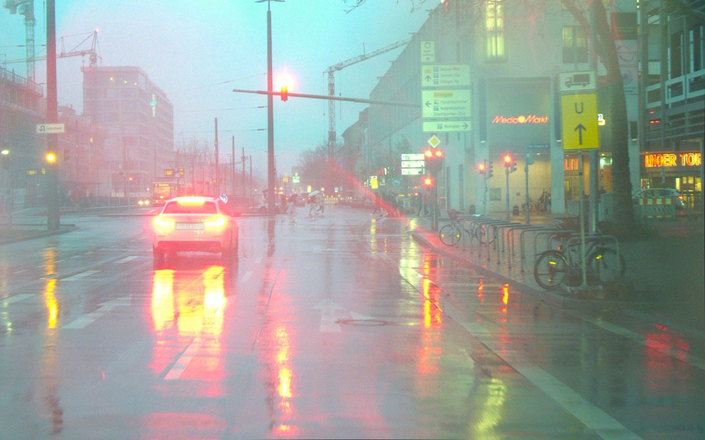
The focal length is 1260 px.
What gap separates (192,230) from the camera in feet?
95.0

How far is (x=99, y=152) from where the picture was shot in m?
50.8

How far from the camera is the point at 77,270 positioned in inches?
2000

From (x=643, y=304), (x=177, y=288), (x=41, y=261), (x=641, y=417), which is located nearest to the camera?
(x=643, y=304)

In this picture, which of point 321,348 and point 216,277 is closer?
point 216,277

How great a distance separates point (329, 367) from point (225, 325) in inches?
897

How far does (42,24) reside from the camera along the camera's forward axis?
164 ft

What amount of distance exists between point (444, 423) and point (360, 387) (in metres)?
3.70

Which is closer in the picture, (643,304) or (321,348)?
(643,304)

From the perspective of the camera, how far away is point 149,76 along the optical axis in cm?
5086

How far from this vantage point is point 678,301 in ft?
60.7

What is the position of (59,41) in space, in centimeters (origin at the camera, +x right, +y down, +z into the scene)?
(-1161, -689, 5018)

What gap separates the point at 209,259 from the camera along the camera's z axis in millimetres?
29018

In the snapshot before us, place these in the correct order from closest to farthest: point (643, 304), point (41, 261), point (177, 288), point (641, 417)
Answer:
point (643, 304) < point (641, 417) < point (177, 288) < point (41, 261)

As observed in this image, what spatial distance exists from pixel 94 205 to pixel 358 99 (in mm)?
11512

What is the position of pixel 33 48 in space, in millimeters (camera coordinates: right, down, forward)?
(-12579, -6584, 50011)

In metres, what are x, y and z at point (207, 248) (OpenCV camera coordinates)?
(-3.29, 0.74, 28.97)

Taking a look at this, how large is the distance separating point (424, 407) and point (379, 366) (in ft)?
8.08

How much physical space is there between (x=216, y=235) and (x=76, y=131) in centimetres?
2321

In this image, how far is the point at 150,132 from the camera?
51.2 m

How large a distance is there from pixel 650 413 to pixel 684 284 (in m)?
2.14

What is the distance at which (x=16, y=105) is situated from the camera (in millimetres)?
50072
